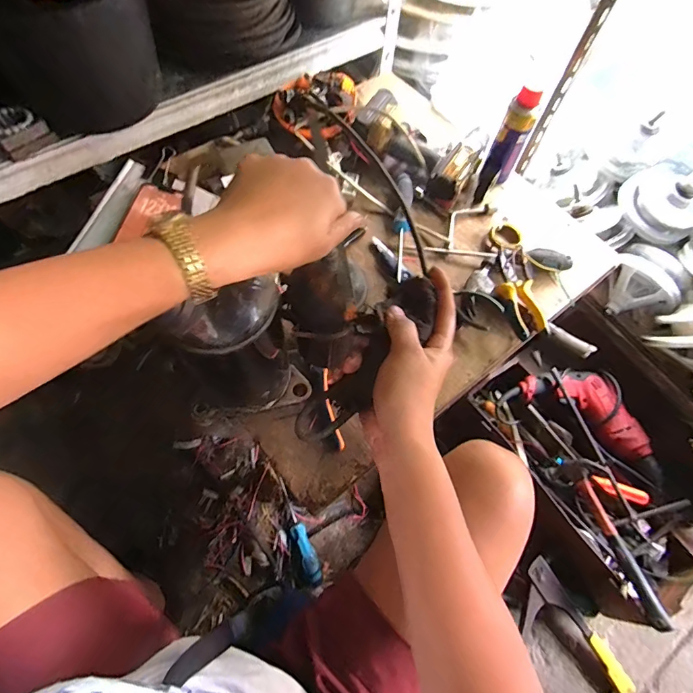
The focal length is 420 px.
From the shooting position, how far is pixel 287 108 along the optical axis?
2.462 feet

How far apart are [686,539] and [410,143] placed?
848 millimetres

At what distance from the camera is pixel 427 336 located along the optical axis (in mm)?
342

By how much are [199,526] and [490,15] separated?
1.156 meters

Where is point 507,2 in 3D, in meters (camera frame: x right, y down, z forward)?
(0.321, -0.687, 0.829)

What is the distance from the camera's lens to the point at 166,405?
0.853 m

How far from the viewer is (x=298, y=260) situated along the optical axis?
0.297 m

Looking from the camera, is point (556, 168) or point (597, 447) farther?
point (556, 168)

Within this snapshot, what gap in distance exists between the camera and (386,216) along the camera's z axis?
28.09 inches

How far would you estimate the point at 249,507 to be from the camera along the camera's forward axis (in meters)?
0.808

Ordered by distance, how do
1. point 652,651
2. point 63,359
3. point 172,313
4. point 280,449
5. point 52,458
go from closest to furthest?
point 63,359 < point 172,313 < point 280,449 < point 652,651 < point 52,458

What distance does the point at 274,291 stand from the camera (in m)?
0.385

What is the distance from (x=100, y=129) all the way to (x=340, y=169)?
372mm

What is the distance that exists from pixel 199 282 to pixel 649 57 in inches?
36.92

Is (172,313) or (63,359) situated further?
(172,313)

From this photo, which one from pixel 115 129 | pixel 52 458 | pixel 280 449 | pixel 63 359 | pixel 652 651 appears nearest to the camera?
pixel 63 359

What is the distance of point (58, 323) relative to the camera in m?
0.226

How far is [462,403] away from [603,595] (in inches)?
15.63

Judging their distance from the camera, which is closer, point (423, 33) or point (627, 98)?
point (627, 98)

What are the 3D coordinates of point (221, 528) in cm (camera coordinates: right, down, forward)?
(-23.6, 34.5, 78.5)

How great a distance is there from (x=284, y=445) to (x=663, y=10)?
3.157 feet

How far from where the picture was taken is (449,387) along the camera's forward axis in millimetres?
584

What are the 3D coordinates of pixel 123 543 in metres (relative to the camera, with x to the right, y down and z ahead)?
(-0.416, 0.365, 0.772)
